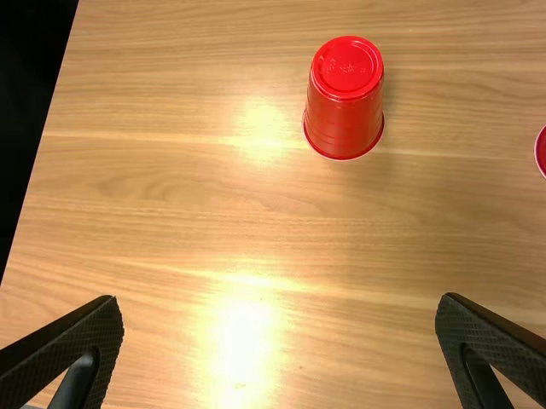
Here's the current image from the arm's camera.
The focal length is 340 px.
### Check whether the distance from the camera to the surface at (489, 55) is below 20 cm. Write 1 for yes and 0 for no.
0

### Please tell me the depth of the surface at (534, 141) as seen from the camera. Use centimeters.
35.7 cm.

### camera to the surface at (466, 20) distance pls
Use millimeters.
395 mm.

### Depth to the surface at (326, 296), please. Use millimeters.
359 mm.

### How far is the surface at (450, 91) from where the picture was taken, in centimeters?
38.2 cm.

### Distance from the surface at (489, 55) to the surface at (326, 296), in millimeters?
334 mm.

